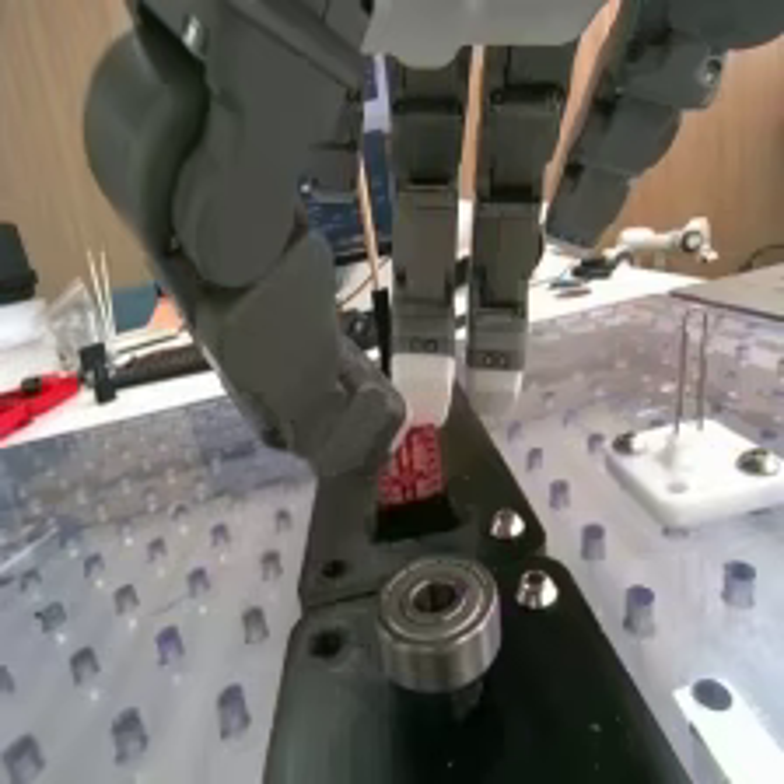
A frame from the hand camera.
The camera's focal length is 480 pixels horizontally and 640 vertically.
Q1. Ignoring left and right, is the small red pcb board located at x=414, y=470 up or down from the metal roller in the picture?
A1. up

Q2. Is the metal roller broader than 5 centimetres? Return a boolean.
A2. false

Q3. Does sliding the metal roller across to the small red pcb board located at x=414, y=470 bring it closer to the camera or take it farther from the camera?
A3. farther

